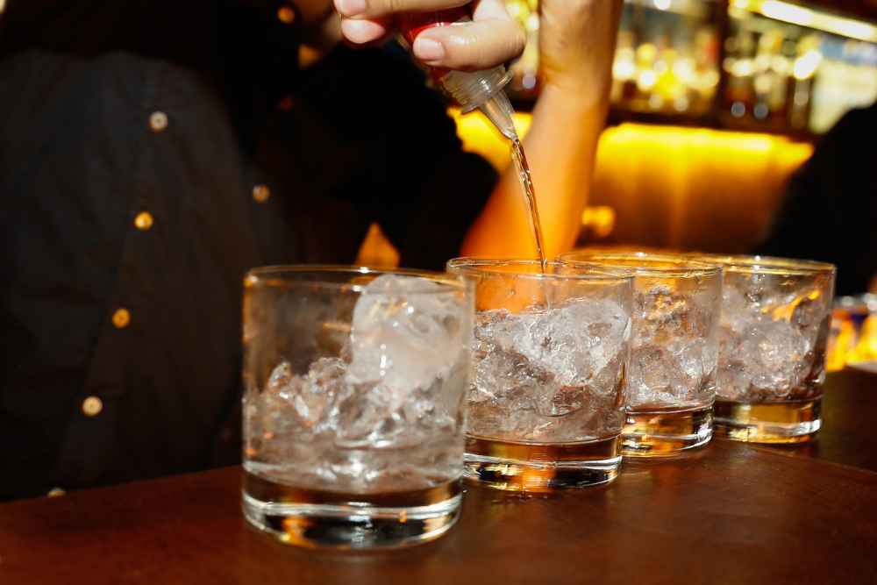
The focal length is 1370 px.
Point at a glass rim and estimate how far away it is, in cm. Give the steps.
Pixel: (347, 269)
Edges: (244, 274), (467, 283)
Span in the image = √((467 - 244)² + (283 - 274)²) = 223 px
True span ≈ 8.0 cm
Distance = focal length · true span / span in the image = 1370 · 8.0 / 223 = 49.1 cm
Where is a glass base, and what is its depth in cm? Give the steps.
Pixel: (349, 514)
Edges: (244, 512), (458, 517)
Span in the image = √((458 - 244)² + (517 - 512)²) = 214 px
True span ≈ 7.4 cm
Distance = focal length · true span / span in the image = 1370 · 7.4 / 214 = 47.4 cm
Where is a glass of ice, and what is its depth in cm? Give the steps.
Pixel: (355, 403)
Edges: (350, 547), (358, 268)
Span in the image = √((358 - 350)² + (547 - 268)²) = 279 px
True span ≈ 9.7 cm
Distance = focal length · true span / span in the image = 1370 · 9.7 / 279 = 47.6 cm
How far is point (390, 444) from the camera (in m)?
0.471
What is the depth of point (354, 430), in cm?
47.0
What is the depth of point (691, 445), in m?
0.611
